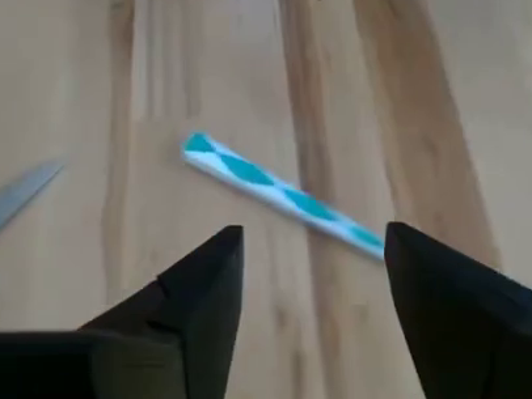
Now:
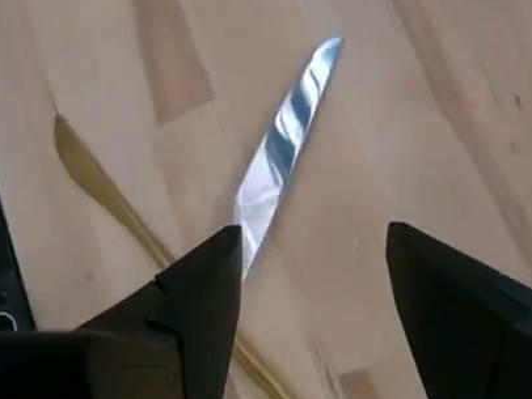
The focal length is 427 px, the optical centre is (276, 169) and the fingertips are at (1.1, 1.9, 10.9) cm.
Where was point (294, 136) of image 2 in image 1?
out of view
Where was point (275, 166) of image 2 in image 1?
out of view
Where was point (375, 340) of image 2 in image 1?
out of view
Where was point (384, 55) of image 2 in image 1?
[84, 188]
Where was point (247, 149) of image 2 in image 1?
out of view
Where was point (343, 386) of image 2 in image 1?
out of view
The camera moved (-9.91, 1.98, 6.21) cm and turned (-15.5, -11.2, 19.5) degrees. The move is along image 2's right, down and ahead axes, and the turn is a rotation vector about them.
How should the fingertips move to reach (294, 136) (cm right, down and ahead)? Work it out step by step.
In image 1: out of view, so can't triangulate
Estimated depth ≈ 17.6 cm
Right of the camera = (x - centre x) × depth / focal length = (294 - 276) × 17.6 / 427 = 0.7 cm
Down from the camera = (y - centre y) × depth / focal length = (136 - 169) × 17.6 / 427 = -1.4 cm
Offset = (right, down, depth) - fingertips = (0.7, -1.4, 17.6) - (1.1, 1.9, 10.9) = (-0.4, -3.3, 6.7) cm
If I closed now, would that point be between the fingertips? no
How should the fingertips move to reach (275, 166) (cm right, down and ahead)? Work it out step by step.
In image 1: out of view, so can't triangulate
Estimated depth ≈ 17.8 cm
Right of the camera = (x - centre x) × depth / focal length = (275 - 276) × 17.8 / 427 = 0.0 cm
Down from the camera = (y - centre y) × depth / focal length = (166 - 169) × 17.8 / 427 = -0.1 cm
Offset = (right, down, depth) - fingertips = (0.0, -0.1, 17.8) - (1.1, 1.9, 10.9) = (-1.1, -2.0, 6.9) cm
If I closed now, would that point be between the fingertips? no
